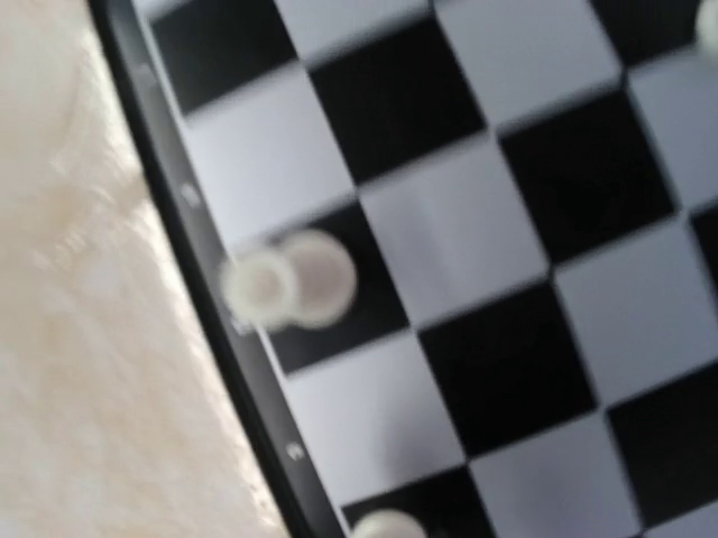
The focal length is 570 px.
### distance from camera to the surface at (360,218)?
12.3 cm

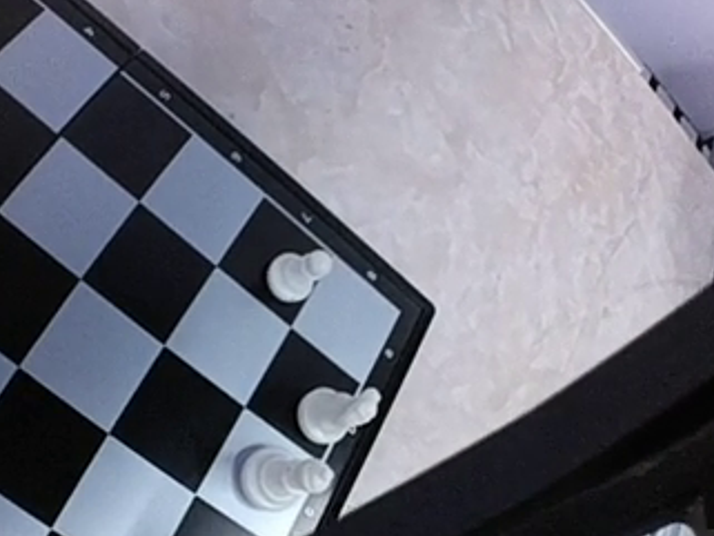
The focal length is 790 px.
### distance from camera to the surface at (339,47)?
32.2 cm

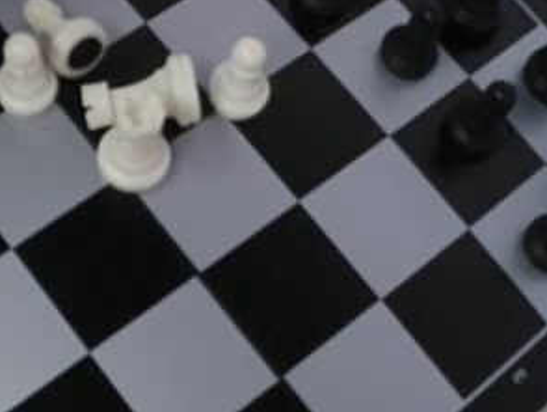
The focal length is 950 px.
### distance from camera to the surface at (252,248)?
23.1 cm

